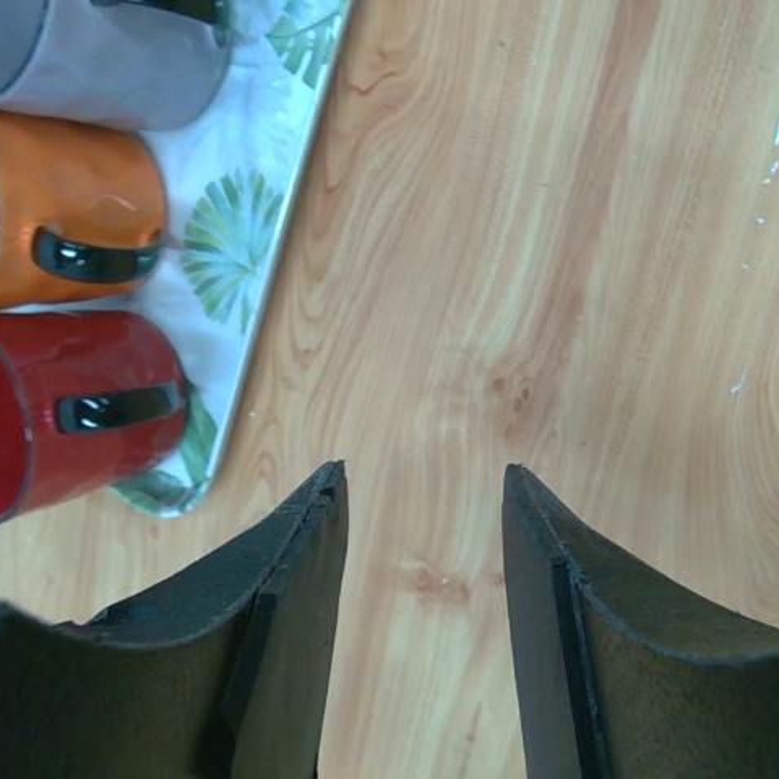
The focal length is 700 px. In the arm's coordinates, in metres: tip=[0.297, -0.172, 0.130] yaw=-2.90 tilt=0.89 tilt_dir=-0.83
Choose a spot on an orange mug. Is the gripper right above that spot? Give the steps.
Orange mug: at (18, 198)
Where the gripper would land: (593, 406)
Gap right in the picture ≈ -0.191 m
Gap up in the picture ≈ 0.073 m
Picture right, in the arm's axes = (cos(yaw), sin(yaw)) = (cos(-2.90), sin(-2.90)) = (-0.971, -0.239)
Picture up, in the arm's axes = (-sin(yaw), cos(yaw)) = (0.239, -0.971)
Move = gap right × picture right + gap up × picture up = -0.191 × (-0.971, -0.239) + 0.073 × (0.239, -0.971) = (0.203, -0.025) m
Goal = tip + move = (0.297, -0.172) + (0.203, -0.025) = (0.500, -0.197) m
Length of the move = √(0.203² + (-0.025)²) = 0.205 m
Lined up (within 0.02 m)? 0.205 ≥ 0.02, so no
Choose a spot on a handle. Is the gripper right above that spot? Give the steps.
Handle: at (117, 409)
Where the gripper would land: (593, 406)
Gap right in the picture ≈ -0.167 m
Gap up in the picture ≈ -0.006 m
Picture right, in the arm's axes = (cos(yaw), sin(yaw)) = (cos(-2.90), sin(-2.90)) = (-0.971, -0.239)
Picture up, in the arm's axes = (-sin(yaw), cos(yaw)) = (0.239, -0.971)
Move = gap right × picture right + gap up × picture up = -0.167 × (-0.971, -0.239) + (-0.006) × (0.239, -0.971) = (0.161, 0.046) m
Goal = tip + move = (0.297, -0.172) + (0.161, 0.046) = (0.458, -0.126) m
Length of the move = √(0.161² + 0.046²) = 0.167 m
Lined up (within 0.02 m)? 0.167 ≥ 0.02, so no
